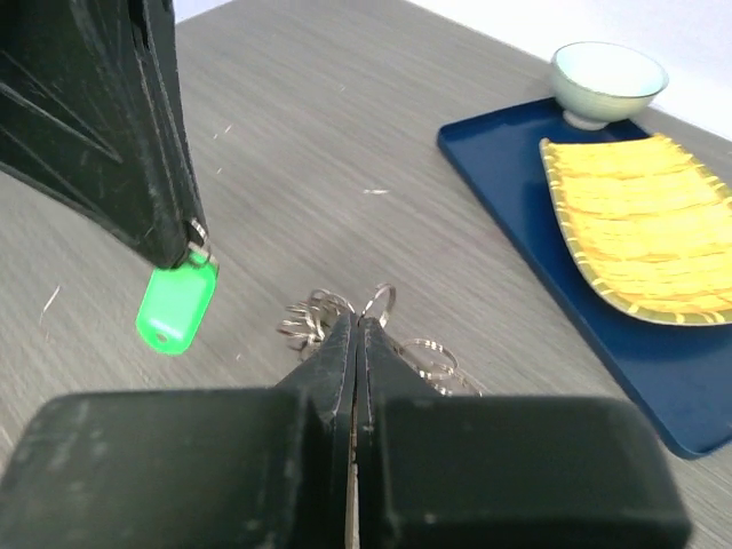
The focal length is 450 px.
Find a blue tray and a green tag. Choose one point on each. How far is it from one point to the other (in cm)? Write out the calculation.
Blue tray: pixel (675, 371), depth ≈ 33.0 cm
Green tag: pixel (178, 294), depth ≈ 15.8 cm
Difference in the image plane ≈ 30.3 cm
Depth difference = 33.0 - 15.8 = 17.2 cm
Straight-line distance = sqrt(difference in the image plane^2 + depth difference^2) = sqrt(30.3^2 + 17.2^2) = 34.8 cm
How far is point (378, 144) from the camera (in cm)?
47.5
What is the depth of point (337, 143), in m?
0.47
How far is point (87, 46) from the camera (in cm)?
11.2
